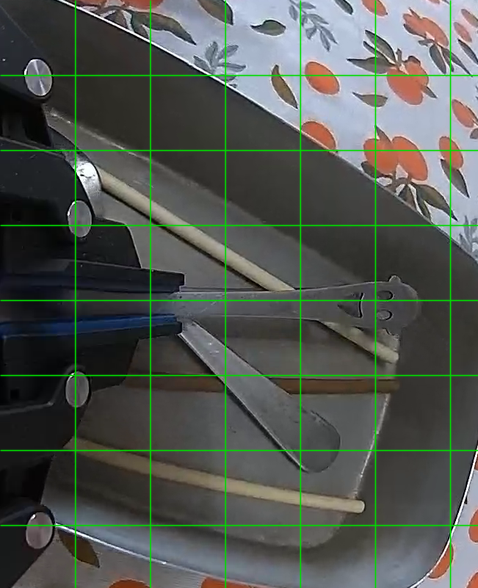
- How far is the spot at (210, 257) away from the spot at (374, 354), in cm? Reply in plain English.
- roughly 7.9 cm
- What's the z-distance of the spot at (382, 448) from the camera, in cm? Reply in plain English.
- 16.9 cm.
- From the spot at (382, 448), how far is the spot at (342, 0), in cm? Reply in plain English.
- 25.4 cm or so.
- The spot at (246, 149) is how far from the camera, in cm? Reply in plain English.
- Roughly 13.9 cm from the viewpoint.
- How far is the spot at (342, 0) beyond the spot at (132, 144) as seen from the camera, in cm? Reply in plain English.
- The spot at (342, 0) is farther by 7.8 cm.
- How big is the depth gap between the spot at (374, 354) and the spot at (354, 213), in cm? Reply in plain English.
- Estimated 3.2 cm.
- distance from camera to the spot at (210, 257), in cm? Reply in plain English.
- The depth is 16.5 cm.
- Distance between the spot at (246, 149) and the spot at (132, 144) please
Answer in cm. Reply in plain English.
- Best guess: 4.4 cm.
